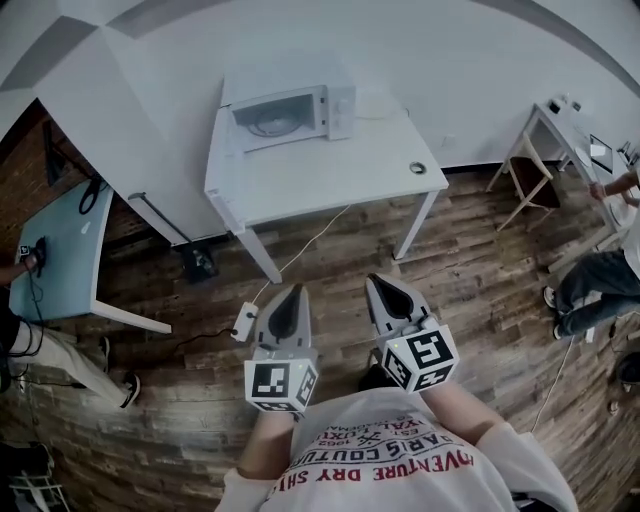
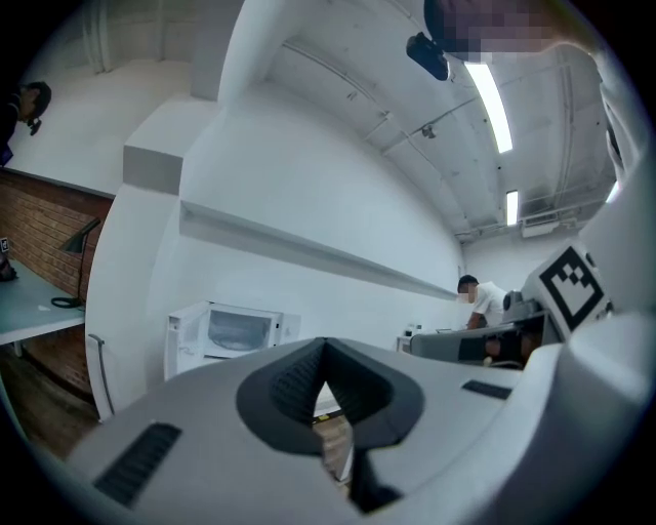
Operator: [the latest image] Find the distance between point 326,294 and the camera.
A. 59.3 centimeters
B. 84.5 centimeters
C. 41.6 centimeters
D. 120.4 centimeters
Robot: D
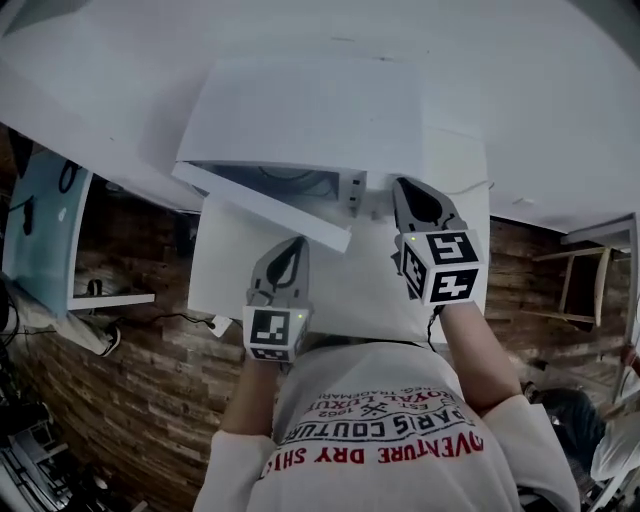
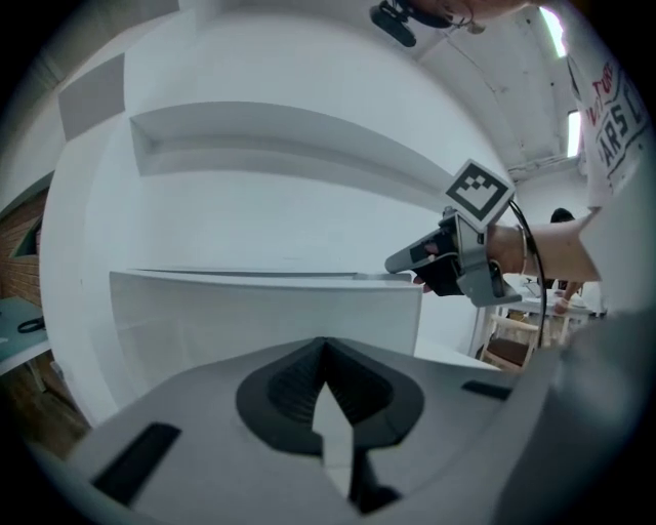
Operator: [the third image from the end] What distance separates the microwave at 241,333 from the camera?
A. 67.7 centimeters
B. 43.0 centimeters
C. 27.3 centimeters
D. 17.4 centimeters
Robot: A
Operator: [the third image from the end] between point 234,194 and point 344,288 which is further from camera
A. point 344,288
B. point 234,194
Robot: A
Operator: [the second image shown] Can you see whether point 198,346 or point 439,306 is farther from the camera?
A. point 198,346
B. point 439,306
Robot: B
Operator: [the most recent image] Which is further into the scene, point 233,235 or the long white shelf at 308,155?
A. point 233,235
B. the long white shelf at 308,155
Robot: B
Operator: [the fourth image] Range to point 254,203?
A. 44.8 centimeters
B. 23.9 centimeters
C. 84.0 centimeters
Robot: A
